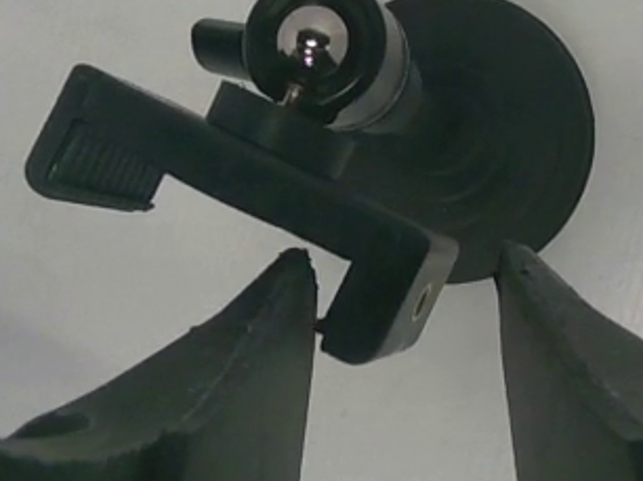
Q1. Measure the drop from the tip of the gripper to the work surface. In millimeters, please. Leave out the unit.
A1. 166

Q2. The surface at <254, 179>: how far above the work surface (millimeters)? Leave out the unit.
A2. 185

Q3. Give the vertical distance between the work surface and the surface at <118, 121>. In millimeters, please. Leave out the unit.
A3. 185

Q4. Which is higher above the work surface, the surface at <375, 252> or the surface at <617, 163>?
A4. surface at <375, 252>

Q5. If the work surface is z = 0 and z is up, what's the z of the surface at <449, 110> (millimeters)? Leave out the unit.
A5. 20

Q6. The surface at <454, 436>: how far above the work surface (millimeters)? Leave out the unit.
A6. 0

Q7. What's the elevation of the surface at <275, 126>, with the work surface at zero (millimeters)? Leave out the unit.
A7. 180

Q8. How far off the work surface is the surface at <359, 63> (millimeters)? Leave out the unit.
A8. 172

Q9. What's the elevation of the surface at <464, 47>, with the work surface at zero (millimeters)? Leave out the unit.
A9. 16

